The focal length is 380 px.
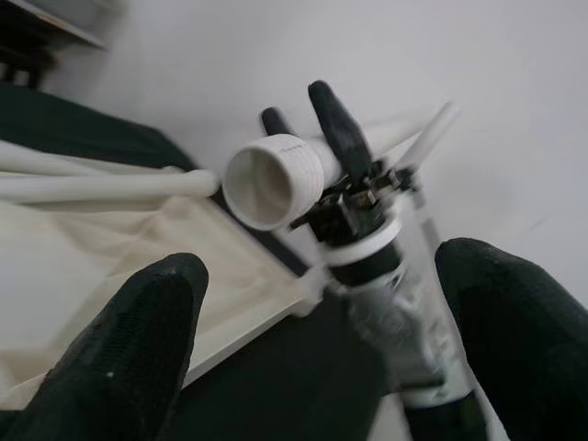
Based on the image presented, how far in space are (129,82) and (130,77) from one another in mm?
12

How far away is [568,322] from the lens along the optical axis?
0.063 m

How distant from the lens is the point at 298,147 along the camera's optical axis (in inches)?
7.93

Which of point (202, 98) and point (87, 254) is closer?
point (87, 254)

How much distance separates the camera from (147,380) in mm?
66

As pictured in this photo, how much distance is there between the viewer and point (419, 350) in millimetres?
268

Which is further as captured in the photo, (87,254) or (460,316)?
(87,254)

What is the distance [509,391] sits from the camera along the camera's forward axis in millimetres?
73

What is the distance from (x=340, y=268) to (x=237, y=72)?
693 mm

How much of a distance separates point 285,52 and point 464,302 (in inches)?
31.83

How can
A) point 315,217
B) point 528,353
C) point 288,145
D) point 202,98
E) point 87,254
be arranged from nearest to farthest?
point 528,353, point 288,145, point 315,217, point 87,254, point 202,98

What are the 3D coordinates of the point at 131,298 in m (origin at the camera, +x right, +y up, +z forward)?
(-0.032, -0.015, 0.072)

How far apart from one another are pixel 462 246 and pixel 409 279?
0.579 feet

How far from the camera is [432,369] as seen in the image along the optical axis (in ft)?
0.890

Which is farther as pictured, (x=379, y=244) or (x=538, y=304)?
(x=379, y=244)

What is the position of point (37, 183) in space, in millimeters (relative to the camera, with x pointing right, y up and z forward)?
(-264, 39, 372)

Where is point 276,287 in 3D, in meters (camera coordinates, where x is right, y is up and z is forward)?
(-0.033, -0.088, 0.509)

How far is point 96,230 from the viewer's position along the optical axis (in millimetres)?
387

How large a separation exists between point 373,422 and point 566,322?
0.439m

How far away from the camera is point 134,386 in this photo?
6.2cm

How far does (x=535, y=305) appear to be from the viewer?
6.8 centimetres

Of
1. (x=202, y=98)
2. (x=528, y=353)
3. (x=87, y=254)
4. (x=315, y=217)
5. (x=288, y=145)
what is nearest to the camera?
(x=528, y=353)

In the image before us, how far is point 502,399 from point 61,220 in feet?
1.315
